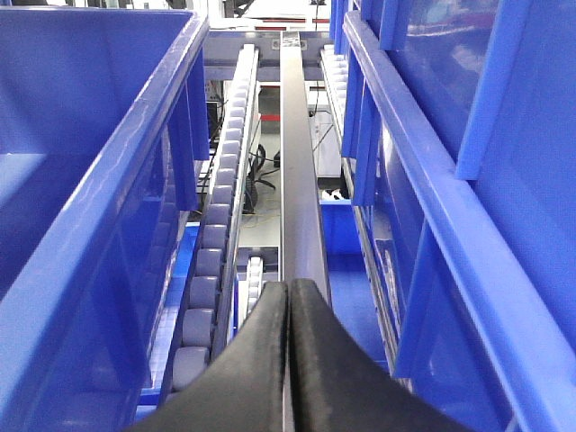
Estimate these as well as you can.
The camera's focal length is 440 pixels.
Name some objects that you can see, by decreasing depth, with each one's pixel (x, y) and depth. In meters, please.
- metal rail: [220, 48]; 0.985 m
- blue plastic bin: [103, 128]; 0.528 m
- metal rail: [302, 247]; 0.382 m
- metal rail: [388, 334]; 0.362 m
- roller conveyor track: [202, 330]; 0.354 m
- blue plastic bin: [460, 125]; 0.224 m

